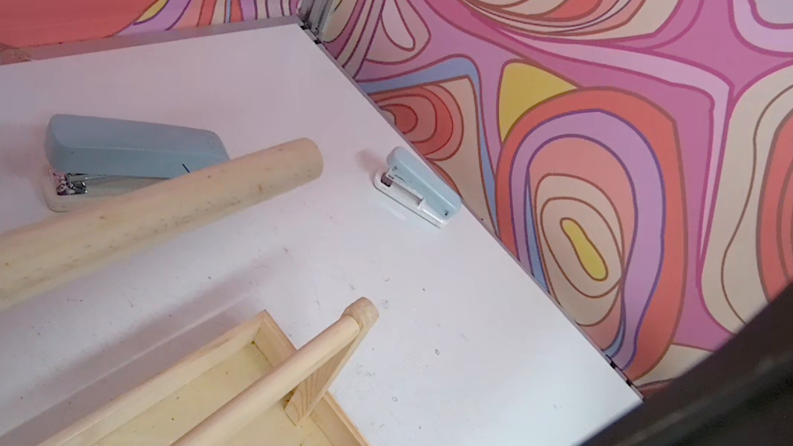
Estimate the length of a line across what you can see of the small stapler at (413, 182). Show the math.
True size ≈ 10.3 cm
Edges: (385, 163), (457, 213)
Size in pixels = √((457 - 385)² + (213 - 163)²) = 88 px
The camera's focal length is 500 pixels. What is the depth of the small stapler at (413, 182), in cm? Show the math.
Distance from the camera = focal length × true size / size in pixels = 500 × 10.3 / 88 = 58.5 cm
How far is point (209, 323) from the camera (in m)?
0.419
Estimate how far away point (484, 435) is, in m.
0.492
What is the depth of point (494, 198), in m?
0.726
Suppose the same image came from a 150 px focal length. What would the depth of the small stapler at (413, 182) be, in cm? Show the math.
Distance from the camera = focal length × true size / size in pixels = 150 × 10.3 / 88 = 17.6 cm
